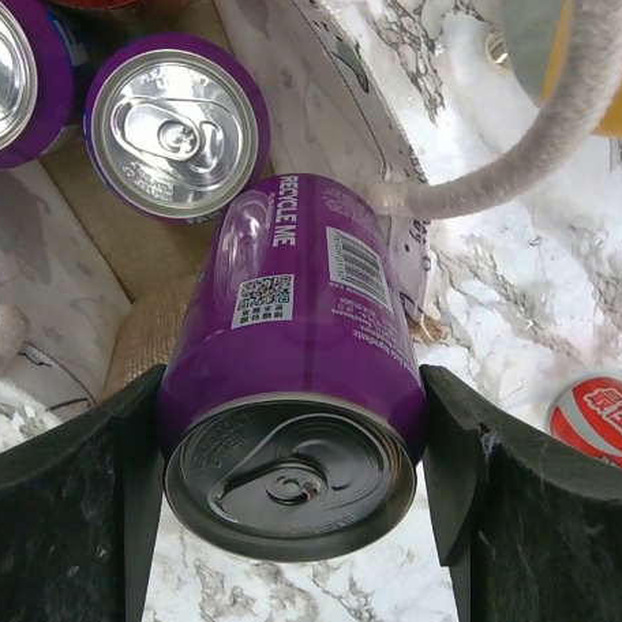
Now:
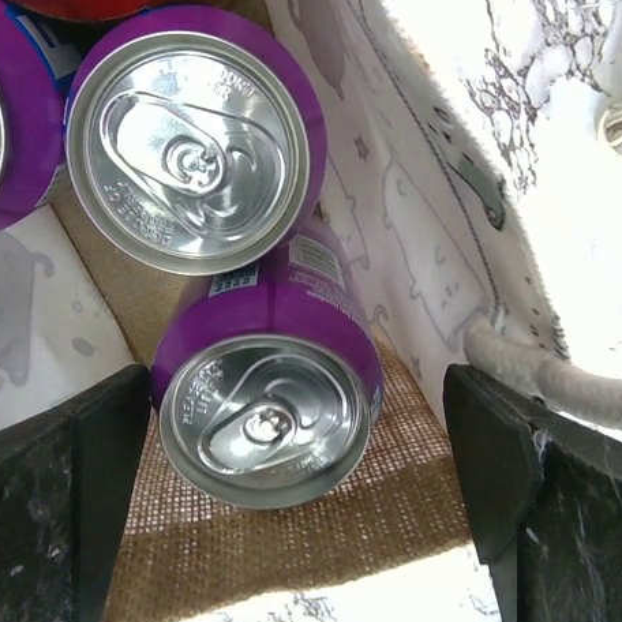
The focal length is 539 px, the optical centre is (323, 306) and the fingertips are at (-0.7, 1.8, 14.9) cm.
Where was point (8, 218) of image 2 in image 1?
[27, 155]
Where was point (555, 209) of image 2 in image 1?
[462, 123]
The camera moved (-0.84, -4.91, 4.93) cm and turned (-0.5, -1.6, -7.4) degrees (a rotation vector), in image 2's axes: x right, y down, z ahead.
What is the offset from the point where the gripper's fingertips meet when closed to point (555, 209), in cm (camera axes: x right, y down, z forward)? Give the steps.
Match in image 1: (462, 123)
Lens distortion: small
Corrected for the turn = (462, 123) rotated by (0.5, 1.6, 7.4) degrees = (502, 137)
Disparity in y = 137 − 209 = -72 px
Pixels from centre = 137 − 306 = -169 px
Depth = (focal length × move down − pixels from centre × move ahead) / disparity = (539 × (-4.91) − (-169) × 4.93) / (-72) = (-2646.49 − (-833.17)) / (-72) = -1813.32 / (-72) = 25.2 cm
Right of the camera = (x − centre x) × depth / focal length = (555 − 323) × 25.2 / 539 = 10.8 cm
Down from the camera = (y − centre y) × depth / focal length = (209 − 306) × 25.2 / 539 = -4.5 cm
From the fingertips = (right, down, depth) − fingertips = (10.8, -4.5, 25.2) − (-0.7, 1.8, 14.9) = (11.5, -6.3, 10.3) cm
Is that point where the fingertips would close? no
